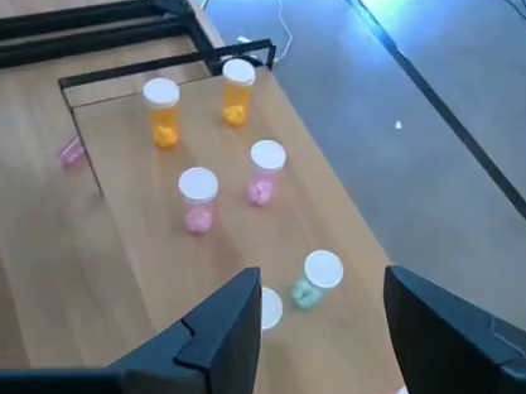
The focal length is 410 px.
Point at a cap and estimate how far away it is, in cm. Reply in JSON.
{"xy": [323, 263], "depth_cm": 27.2}
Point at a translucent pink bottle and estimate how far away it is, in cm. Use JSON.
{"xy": [266, 154], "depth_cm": 30.6}
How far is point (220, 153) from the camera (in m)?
0.375
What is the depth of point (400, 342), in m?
0.095
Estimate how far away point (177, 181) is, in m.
0.352
